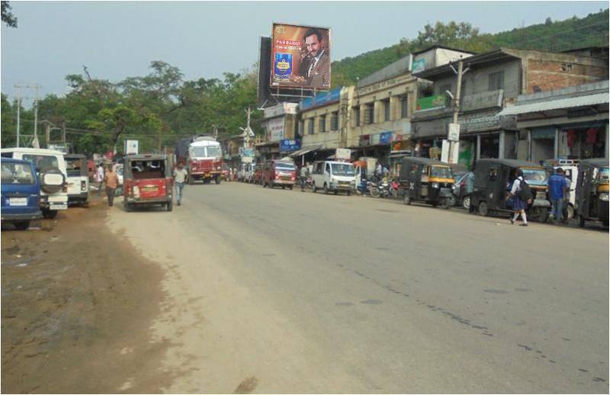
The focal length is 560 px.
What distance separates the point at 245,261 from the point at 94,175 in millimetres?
41003

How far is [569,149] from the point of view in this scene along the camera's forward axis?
84.5ft

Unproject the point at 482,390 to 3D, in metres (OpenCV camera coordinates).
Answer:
(1.40, 1.53, 4.45)

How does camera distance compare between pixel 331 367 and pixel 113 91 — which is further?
pixel 113 91

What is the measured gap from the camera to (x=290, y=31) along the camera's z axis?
50.6 m

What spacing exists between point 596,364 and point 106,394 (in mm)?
4256

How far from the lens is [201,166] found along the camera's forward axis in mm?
43625

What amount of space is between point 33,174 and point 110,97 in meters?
39.1

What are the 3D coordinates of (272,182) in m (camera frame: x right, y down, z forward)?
(-2.44, -1.12, 42.28)

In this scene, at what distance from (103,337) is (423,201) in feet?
71.2

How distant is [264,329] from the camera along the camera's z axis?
20.1ft

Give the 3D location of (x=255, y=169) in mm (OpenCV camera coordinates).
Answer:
(-4665, -2600, 52469)

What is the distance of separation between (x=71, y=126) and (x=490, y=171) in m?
54.9

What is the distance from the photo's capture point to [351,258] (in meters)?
10.4

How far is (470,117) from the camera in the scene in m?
31.8

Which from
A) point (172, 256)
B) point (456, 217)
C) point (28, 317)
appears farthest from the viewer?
point (456, 217)

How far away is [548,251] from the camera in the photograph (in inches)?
461

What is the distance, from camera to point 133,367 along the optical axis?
16.6 feet

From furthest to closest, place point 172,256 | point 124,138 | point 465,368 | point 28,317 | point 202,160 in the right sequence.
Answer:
point 124,138
point 202,160
point 172,256
point 28,317
point 465,368

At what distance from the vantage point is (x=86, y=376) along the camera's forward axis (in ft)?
16.0

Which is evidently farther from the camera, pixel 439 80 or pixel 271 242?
pixel 439 80

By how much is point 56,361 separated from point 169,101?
76.1 metres

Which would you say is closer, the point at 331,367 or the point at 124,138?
the point at 331,367
